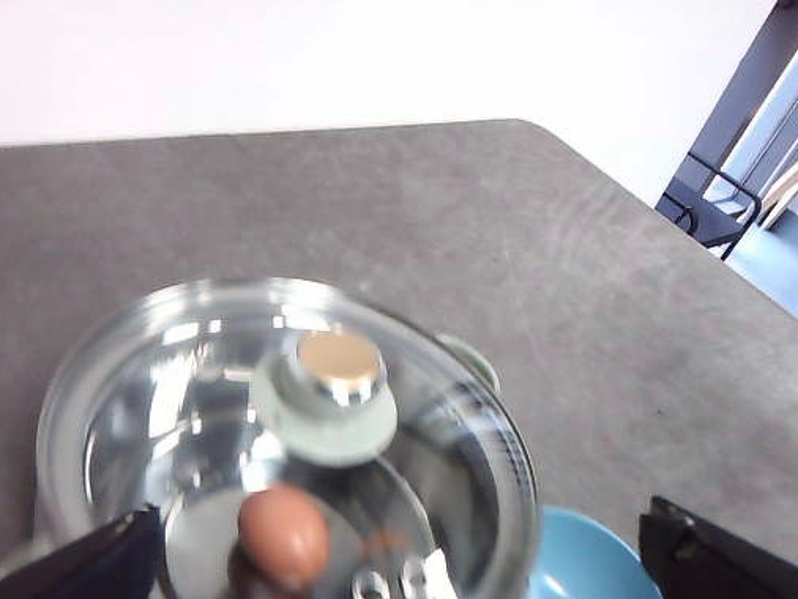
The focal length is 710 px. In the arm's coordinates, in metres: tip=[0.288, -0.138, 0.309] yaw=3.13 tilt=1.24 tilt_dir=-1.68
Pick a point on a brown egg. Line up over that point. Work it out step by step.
Brown egg: pixel (283, 527)
Going straight down, the gripper lands: below the picture
Offset right in the picture ≈ -0.010 m
Offset up in the picture ≈ 0.154 m
Picture right, in the arm's axes = (cos(yaw), sin(yaw)) = (cos(3.13), sin(3.13)) = (-1.000, 0.012)
Picture up, in the arm's axes = (-sin(yaw), cos(yaw)) = (-0.012, -1.000)
Move = offset right * picture right + offset up * picture up = -0.010 * (-1.000, 0.012) + 0.154 * (-0.012, -1.000) = (0.008, -0.154) m
New position = tip + move = (0.288, -0.138) + (0.008, -0.154) = (0.296, -0.292) m
Distance to move = sqrt(0.008^2 + (-0.154)^2) = 0.154 m
Lined up before moving (within 0.02 m)? 0.154 >= 0.02, so no
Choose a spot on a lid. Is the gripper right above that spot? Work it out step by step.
Lid: pixel (215, 394)
Going straight down, the gripper lands: below the picture
Offset right in the picture ≈ -0.061 m
Offset up in the picture ≈ 0.228 m
Picture right, in the arm's axes = (cos(yaw), sin(yaw)) = (cos(3.13), sin(3.13)) = (-1.000, 0.012)
Picture up, in the arm's axes = (-sin(yaw), cos(yaw)) = (-0.012, -1.000)
Move = offset right * picture right + offset up * picture up = -0.061 * (-1.000, 0.012) + 0.228 * (-0.012, -1.000) = (0.058, -0.229) m
New position = tip + move = (0.288, -0.138) + (0.058, -0.229) = (0.346, -0.367) m
Distance to move = sqrt(0.058^2 + (-0.229)^2) = 0.236 m
Lined up (within 0.02 m)? 0.236 >= 0.02, so no
